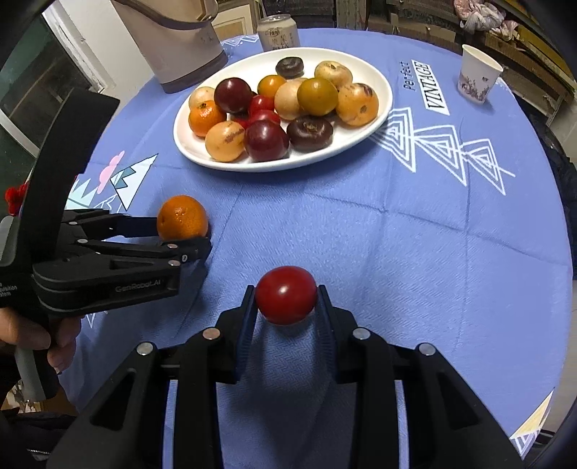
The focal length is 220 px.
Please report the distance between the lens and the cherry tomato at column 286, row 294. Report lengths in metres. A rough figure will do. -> 0.10
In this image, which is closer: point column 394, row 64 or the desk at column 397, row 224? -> desk at column 397, row 224
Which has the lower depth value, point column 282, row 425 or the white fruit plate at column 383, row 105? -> point column 282, row 425
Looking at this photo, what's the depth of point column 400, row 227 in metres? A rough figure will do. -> 0.16
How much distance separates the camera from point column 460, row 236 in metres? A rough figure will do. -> 0.15
